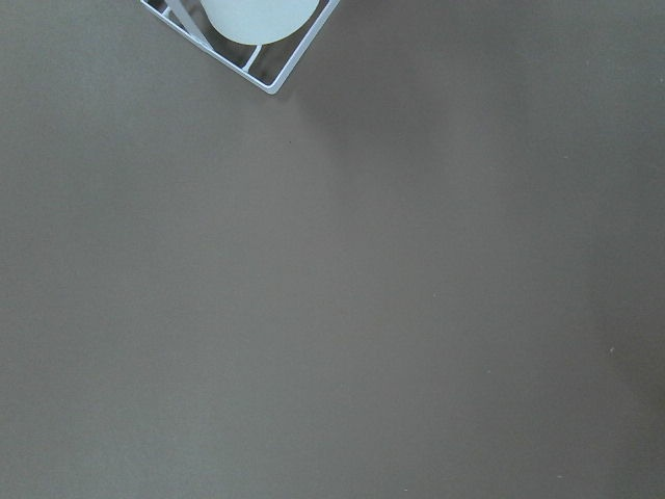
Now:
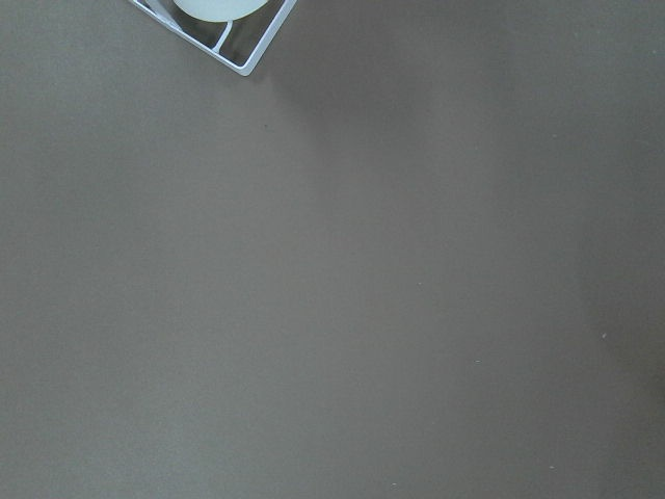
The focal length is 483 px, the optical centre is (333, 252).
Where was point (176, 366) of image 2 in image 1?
[197, 370]
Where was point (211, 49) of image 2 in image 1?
[241, 68]
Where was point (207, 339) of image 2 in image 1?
[228, 344]
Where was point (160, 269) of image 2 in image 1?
[185, 276]
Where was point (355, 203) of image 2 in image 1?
[374, 217]
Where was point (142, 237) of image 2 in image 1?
[169, 245]
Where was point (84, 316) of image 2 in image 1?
[110, 319]
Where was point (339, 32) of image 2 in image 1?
[361, 55]
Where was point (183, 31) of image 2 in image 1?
[215, 51]
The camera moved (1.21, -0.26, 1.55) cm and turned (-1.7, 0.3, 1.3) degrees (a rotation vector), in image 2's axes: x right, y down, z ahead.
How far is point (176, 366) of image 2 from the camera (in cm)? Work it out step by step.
Same point in image 1: (197, 370)
Lens distortion: small
Corrected for the turn = (197, 370) rotated by (1.7, -0.3, -1.3) degrees = (198, 358)
Shift in x = 198 - 176 = 22 px
Pixels from centre = 198 - 333 = -135 px
Depth = (focal length · move right - pixels from centre · move ahead) / shift = (483 · 1.21 - (-135) · 1.55) / 22 = (584.43 - (-209.25)) / 22 = 793.68 / 22 = 36.1 cm
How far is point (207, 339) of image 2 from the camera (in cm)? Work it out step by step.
Same point in image 1: (228, 344)
Lens distortion: small
Corrected for the turn = (228, 344) rotated by (1.7, -0.3, -1.3) degrees = (228, 332)
Shift in x = 228 - 207 = 21 px
Pixels from centre = 228 - 333 = -105 px
Depth = (focal length · move right - pixels from centre · move ahead) / shift = (483 · 1.21 - (-105) · 1.55) / 21 = (584.43 - (-162.75)) / 21 = 747.18 / 21 = 35.6 cm
